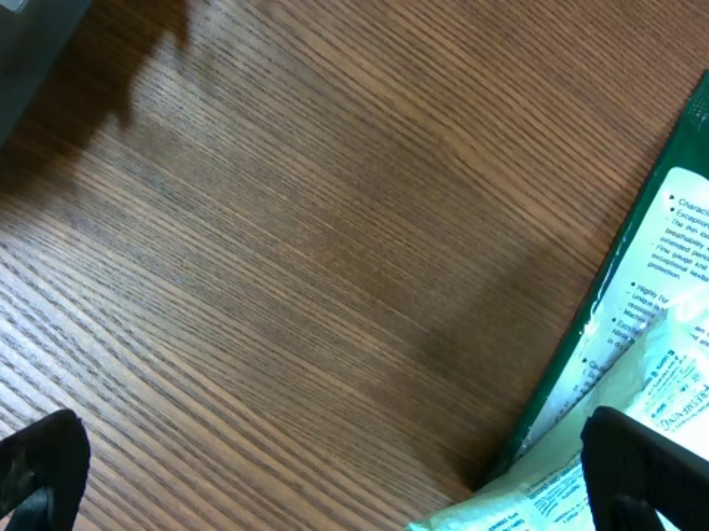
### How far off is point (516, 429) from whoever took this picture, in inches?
Its depth is about 7.6 in.

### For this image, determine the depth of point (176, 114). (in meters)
About 0.176 m from the camera.

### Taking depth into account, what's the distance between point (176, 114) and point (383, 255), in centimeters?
Just about 9.4 cm.

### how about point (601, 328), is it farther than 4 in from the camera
Yes.

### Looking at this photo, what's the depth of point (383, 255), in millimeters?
Around 186 mm.

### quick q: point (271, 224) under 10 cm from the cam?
No.

